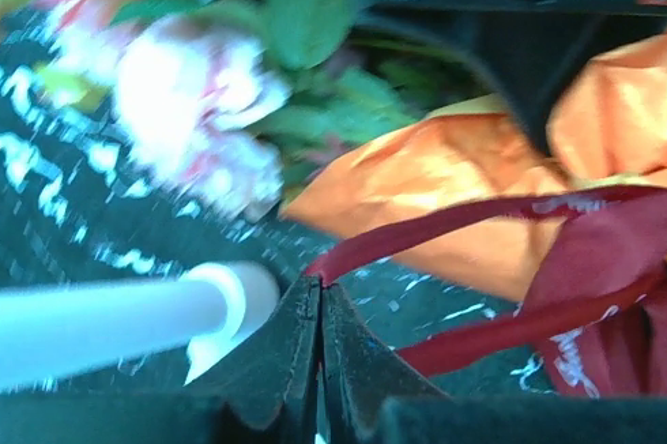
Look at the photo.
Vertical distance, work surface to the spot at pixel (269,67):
8cm.
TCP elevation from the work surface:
13cm.
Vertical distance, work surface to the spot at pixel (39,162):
0cm.
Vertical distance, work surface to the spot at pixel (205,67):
9cm.
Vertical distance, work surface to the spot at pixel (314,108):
6cm.
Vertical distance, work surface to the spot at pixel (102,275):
0cm.
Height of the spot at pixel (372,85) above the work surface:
4cm.
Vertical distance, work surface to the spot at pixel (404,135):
5cm.
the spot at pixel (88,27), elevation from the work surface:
9cm.
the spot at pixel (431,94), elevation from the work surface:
2cm.
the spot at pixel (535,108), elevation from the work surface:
5cm.
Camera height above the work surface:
27cm.
